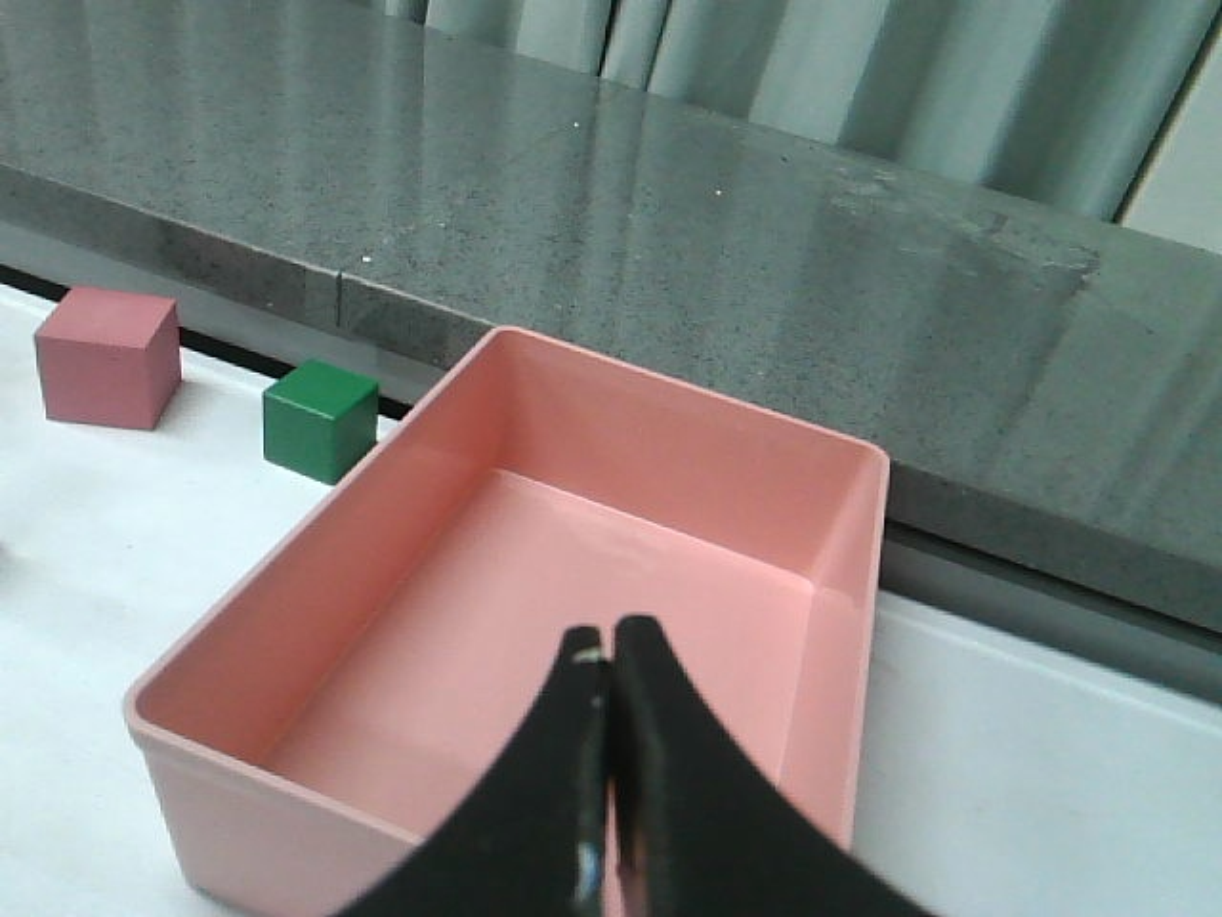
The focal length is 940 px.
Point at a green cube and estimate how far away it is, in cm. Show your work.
Pixel: (319, 411)
Edge pixels: (320, 362), (320, 480)
Apparent size = 480 - 362 = 118 px
True size: about 7.4 cm
Depth = focal length * true size / apparent size = 940 * 7.4 / 118 = 58.9 cm
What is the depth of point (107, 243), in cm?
62.4
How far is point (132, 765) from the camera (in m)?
0.40
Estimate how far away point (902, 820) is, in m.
0.45
